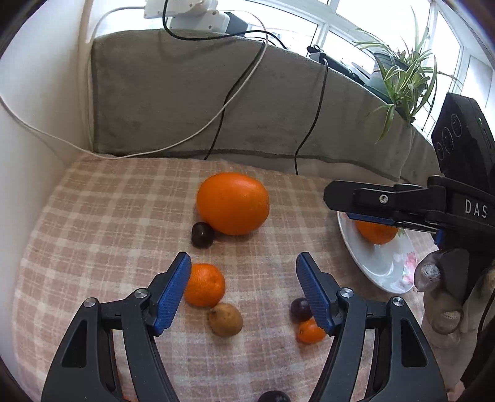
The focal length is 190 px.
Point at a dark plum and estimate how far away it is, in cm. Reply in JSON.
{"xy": [203, 234], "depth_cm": 18.2}
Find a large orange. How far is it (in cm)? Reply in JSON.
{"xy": [232, 203], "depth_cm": 17.5}
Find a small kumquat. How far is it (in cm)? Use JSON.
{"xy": [310, 331], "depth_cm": 13.1}
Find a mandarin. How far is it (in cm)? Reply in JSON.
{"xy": [204, 284], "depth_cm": 13.6}
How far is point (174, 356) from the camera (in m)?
0.108
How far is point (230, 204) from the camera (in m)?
0.175
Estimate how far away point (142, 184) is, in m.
0.224
